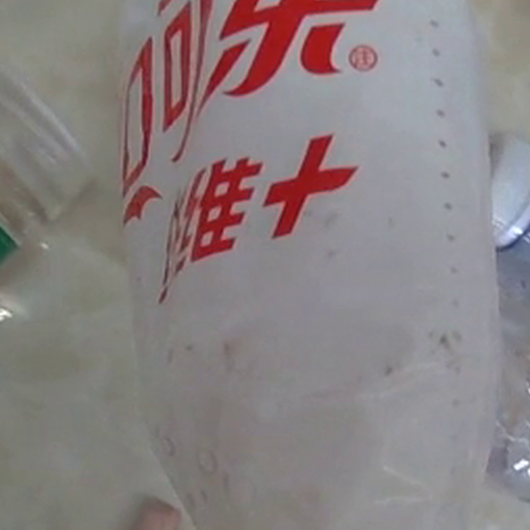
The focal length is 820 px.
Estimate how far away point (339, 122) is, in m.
0.081
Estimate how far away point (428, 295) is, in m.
0.078
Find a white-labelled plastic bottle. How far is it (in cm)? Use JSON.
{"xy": [303, 270], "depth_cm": 7.9}
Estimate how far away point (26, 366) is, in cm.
23.7
